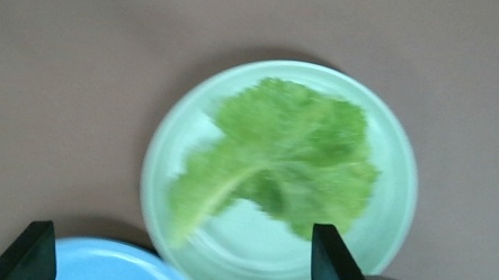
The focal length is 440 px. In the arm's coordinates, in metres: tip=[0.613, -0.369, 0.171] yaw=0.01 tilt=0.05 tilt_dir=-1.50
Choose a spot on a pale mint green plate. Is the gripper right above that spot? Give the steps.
Pale mint green plate: pixel (243, 259)
Going straight down, the gripper lands at: (196, 134)
Gap right in the picture ≈ 0.035 m
Gap up in the picture ≈ -0.105 m
Picture right, in the arm's axes = (cos(yaw), sin(yaw)) = (cos(0.01), sin(0.01)) = (1.000, 0.010)
Picture up, in the arm's axes = (-sin(yaw), cos(yaw)) = (-0.010, 1.000)
Move = gap right * picture right + gap up * picture up = 0.035 * (1.000, 0.010) + (-0.105) * (-0.010, 1.000) = (0.036, -0.105) m
New position = tip + move = (0.613, -0.369) + (0.036, -0.105) = (0.649, -0.474) m
Distance to move = sqrt(0.036^2 + (-0.105)^2) = 0.111 m
Lined up (within 0.02 m)? 0.111 >= 0.02, so no
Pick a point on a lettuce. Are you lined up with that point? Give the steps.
Lettuce: pixel (291, 152)
Going straight down, the gripper lands at: (196, 134)
Gap right in the picture ≈ 0.071 m
Gap up in the picture ≈ -0.013 m
Picture right, in the arm's axes = (cos(yaw), sin(yaw)) = (cos(0.01), sin(0.01)) = (1.000, 0.010)
Picture up, in the arm's axes = (-sin(yaw), cos(yaw)) = (-0.010, 1.000)
Move = gap right * picture right + gap up * picture up = 0.071 * (1.000, 0.010) + (-0.013) * (-0.010, 1.000) = (0.071, -0.012) m
New position = tip + move = (0.613, -0.369) + (0.071, -0.012) = (0.684, -0.381) m
Distance to move = sqrt(0.071^2 + (-0.012)^2) = 0.072 m
Lined up (within 0.02 m)? 0.072 >= 0.02, so no
